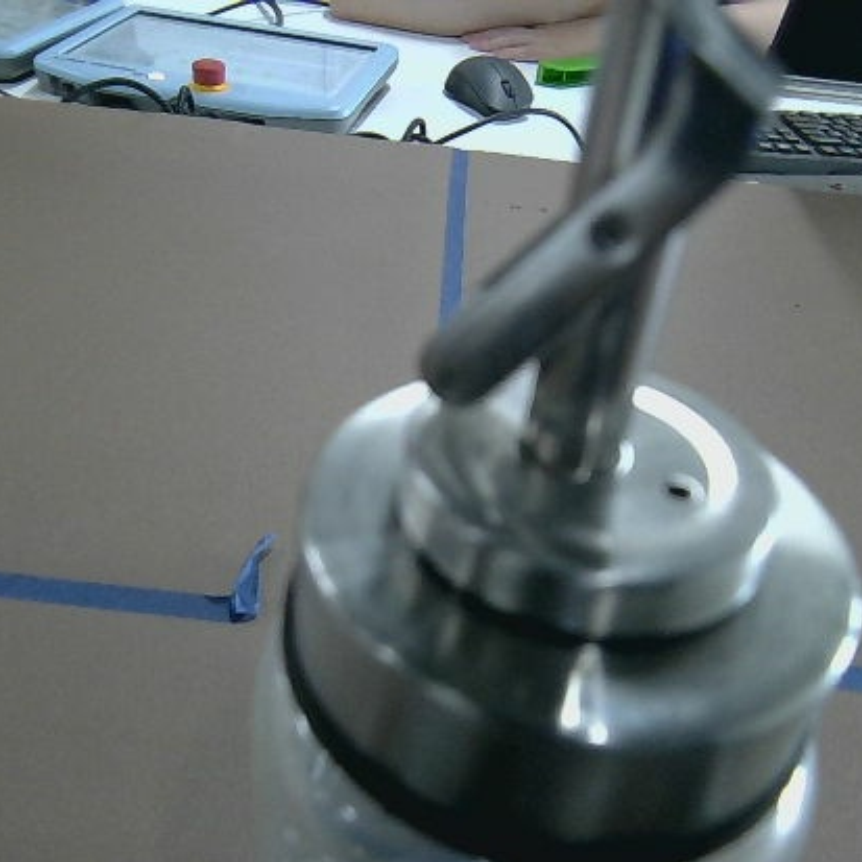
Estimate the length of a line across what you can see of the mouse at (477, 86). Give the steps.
Actual size: about 8.0 cm
Opposite edges: (445, 92), (525, 78)
Size in the image = sqrt((525 - 445)^2 + (92 - 78)^2) = 81 px
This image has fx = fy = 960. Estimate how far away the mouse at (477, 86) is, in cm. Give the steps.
Depth = focal length * actual size / size in the image = 960 * 8.0 / 81 = 94.8 cm
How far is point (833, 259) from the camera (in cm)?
53.2
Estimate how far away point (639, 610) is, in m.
0.077
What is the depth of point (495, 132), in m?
0.906
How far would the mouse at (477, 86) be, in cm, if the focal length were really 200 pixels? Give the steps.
Depth = focal length * actual size / size in the image = 200 * 8.0 / 81 = 19.8 cm
